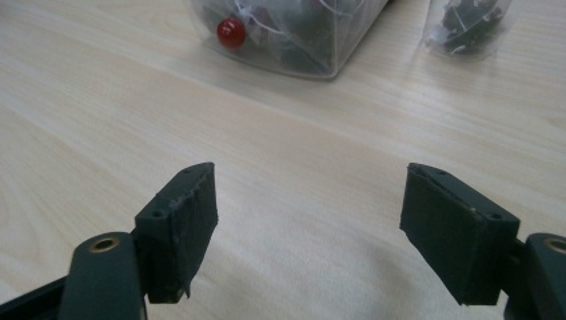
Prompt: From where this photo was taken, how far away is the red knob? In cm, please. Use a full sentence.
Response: From the lens, the red knob is about 17.2 cm away.

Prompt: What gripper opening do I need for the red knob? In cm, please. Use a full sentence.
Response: Measured across, the red knob comes to 1.7 cm.

